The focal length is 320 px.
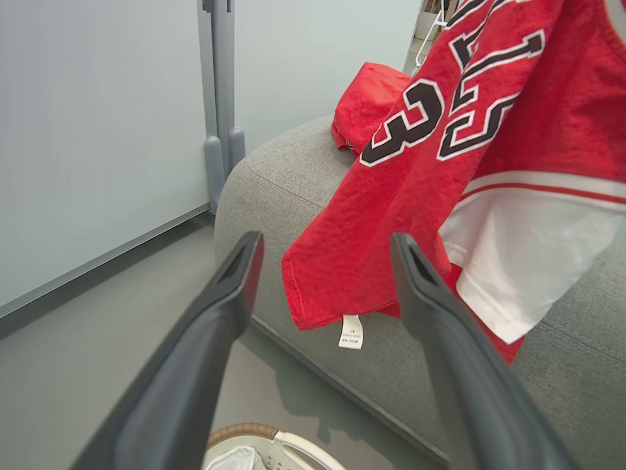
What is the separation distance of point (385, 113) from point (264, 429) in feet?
1.177

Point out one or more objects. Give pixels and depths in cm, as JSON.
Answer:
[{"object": "grey post", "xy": [219, 98], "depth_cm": 64.2}]

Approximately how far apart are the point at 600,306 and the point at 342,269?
0.744ft

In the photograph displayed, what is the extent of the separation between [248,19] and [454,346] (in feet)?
2.345

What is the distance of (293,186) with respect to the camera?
0.374 meters

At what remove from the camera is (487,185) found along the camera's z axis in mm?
219

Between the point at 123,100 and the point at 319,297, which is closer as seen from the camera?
the point at 319,297

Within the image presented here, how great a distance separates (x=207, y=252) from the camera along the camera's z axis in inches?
28.32

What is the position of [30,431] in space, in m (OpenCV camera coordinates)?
(-0.382, 0.266, 0.418)

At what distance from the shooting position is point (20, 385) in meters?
0.460

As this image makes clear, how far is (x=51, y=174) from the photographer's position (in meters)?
0.451

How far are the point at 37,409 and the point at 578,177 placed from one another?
665 millimetres

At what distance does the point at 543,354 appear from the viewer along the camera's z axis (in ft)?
0.871

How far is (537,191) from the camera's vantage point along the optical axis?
0.618 feet

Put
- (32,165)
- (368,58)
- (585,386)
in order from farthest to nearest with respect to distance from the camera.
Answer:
(368,58), (32,165), (585,386)

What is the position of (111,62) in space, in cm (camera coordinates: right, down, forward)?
(-29.4, -25.1, 44.7)

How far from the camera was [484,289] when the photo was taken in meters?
0.231
